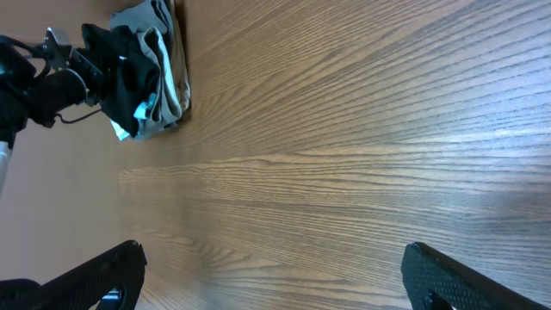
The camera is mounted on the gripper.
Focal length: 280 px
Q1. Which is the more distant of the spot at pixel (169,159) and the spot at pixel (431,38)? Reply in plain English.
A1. Between the spot at pixel (169,159) and the spot at pixel (431,38), the one lying at greater depth is the spot at pixel (169,159).

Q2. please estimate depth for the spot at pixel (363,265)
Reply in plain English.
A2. The spot at pixel (363,265) sits 327 millimeters from the camera.

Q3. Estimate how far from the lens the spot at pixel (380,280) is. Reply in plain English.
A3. The camera sees the spot at pixel (380,280) at a depth of 314 millimeters.

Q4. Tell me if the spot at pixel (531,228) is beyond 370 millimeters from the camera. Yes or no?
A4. no

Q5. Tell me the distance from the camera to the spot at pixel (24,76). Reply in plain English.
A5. By my estimate, the spot at pixel (24,76) is 422 millimeters from the camera.

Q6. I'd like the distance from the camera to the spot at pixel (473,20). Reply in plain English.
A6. The range from the camera to the spot at pixel (473,20) is 247 millimeters.

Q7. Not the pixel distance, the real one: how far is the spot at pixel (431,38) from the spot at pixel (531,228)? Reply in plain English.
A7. A straight line from the spot at pixel (431,38) to the spot at pixel (531,228) would be 187 millimeters long.

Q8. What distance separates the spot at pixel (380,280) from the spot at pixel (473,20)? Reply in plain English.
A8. The Euclidean distance from the spot at pixel (380,280) to the spot at pixel (473,20) measures 277 millimeters.

